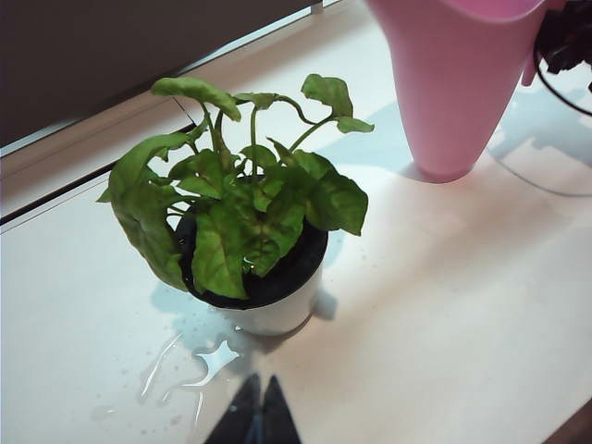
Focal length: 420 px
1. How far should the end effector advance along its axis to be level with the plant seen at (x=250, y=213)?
Around 17.5 cm forward.
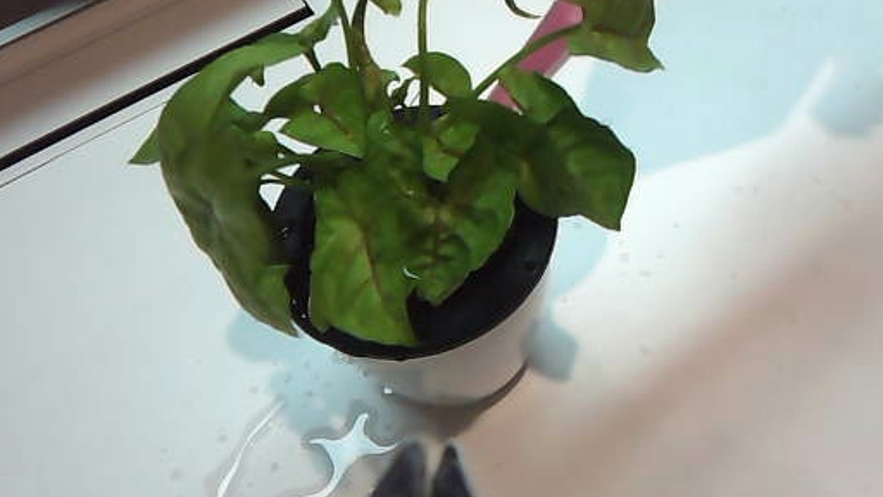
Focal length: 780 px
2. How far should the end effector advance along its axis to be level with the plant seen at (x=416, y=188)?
Around 16.9 cm forward.
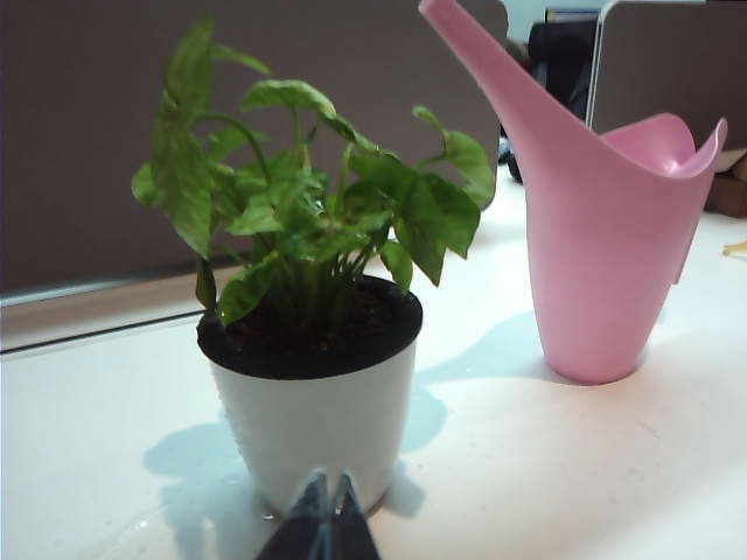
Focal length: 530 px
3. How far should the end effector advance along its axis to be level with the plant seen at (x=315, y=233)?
Around 16.0 cm forward.
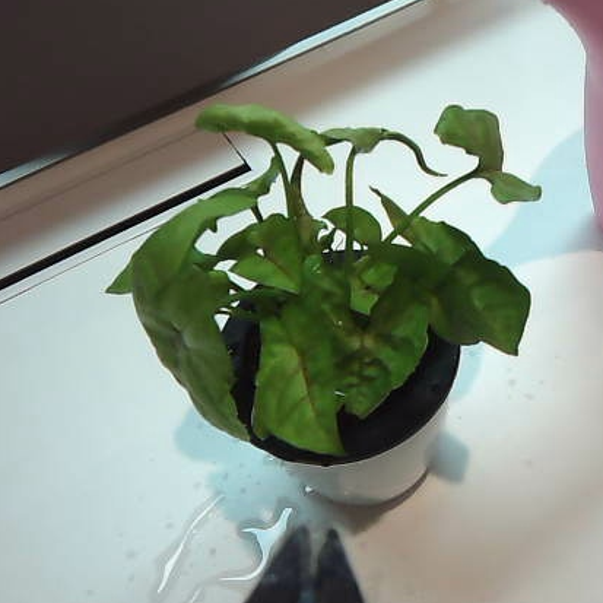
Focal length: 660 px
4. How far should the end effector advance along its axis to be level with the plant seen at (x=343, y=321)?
Around 16.7 cm forward.
